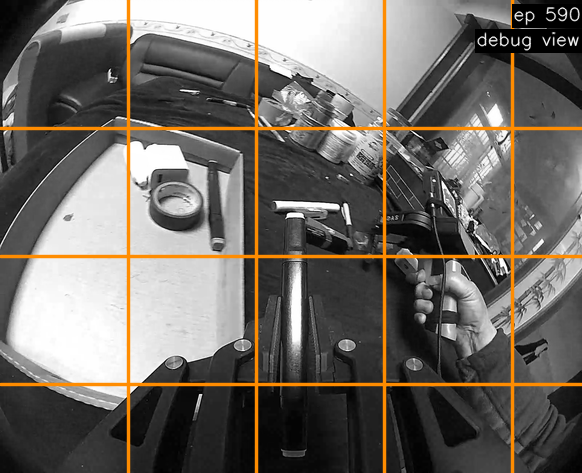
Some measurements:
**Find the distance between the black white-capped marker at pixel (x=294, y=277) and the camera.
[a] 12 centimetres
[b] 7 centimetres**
a

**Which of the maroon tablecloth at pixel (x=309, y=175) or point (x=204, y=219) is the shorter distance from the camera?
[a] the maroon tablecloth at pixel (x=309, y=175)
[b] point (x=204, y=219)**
b

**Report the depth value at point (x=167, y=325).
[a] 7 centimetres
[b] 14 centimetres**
b

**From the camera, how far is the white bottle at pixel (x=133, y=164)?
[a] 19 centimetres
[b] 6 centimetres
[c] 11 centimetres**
a

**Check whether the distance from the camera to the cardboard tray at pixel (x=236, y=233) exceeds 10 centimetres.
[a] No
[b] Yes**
b

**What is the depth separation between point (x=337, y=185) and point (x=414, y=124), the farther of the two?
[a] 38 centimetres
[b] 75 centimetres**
b

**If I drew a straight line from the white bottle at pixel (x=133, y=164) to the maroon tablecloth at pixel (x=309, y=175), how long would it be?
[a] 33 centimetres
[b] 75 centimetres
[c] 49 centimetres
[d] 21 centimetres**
a

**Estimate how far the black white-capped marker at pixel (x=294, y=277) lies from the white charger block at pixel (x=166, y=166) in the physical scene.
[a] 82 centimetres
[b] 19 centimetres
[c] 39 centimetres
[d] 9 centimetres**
b

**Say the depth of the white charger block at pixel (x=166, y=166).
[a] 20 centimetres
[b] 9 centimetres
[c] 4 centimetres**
a

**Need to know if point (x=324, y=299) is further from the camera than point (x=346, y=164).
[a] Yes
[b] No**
b

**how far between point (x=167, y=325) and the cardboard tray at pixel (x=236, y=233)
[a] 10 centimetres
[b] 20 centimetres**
a

